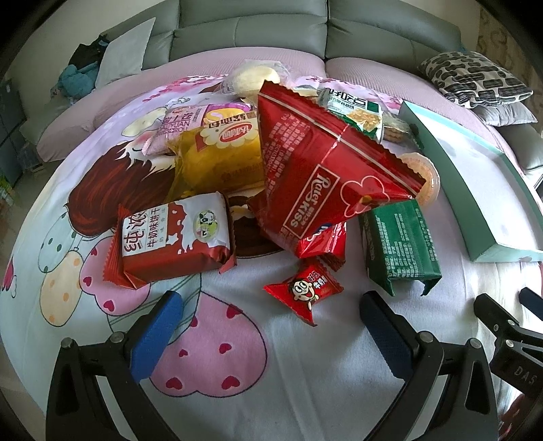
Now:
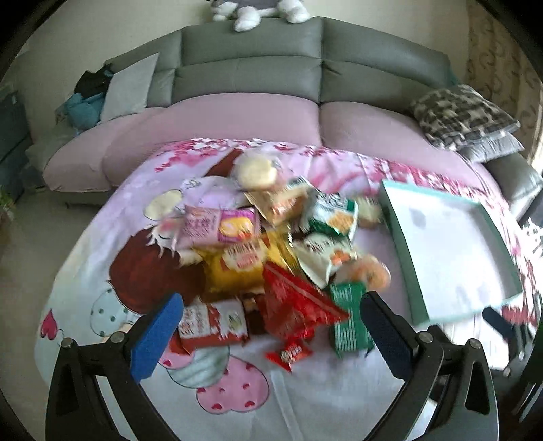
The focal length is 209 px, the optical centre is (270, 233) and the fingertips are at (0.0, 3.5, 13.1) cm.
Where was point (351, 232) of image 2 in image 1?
[378, 131]
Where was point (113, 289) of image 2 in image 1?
[68, 212]
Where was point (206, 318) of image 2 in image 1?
[165, 222]
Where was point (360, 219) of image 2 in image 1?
[385, 126]
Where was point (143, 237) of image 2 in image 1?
[114, 153]
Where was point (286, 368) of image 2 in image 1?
[302, 314]
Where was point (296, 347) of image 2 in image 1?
[318, 277]
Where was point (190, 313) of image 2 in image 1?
[143, 217]
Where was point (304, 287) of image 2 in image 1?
[336, 125]
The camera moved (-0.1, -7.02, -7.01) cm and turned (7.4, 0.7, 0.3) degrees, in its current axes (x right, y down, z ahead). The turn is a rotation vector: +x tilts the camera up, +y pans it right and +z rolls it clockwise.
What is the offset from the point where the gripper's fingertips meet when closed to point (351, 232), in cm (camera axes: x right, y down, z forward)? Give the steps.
Match in image 1: (378, 131)
Lens distortion: too large to triangulate
Depth ≈ 23.3 cm
Right of the camera ≈ 9.6 cm
Down from the camera ≈ -0.2 cm
From the fingertips = (right, down, depth) - fingertips = (9.6, -0.2, 23.3) - (0.0, 3.5, 13.1) = (9.6, -3.7, 10.2) cm
Between the fingers? no
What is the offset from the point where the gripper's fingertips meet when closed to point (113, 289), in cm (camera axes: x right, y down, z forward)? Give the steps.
Match in image 1: (68, 212)
Lens distortion: too large to triangulate
Depth ≈ 19.6 cm
Right of the camera ≈ -19.2 cm
Down from the camera ≈ 6.8 cm
From the fingertips = (right, down, depth) - fingertips = (-19.2, 6.8, 19.6) - (0.0, 3.5, 13.1) = (-19.2, 3.3, 6.5) cm
Between the fingers? no
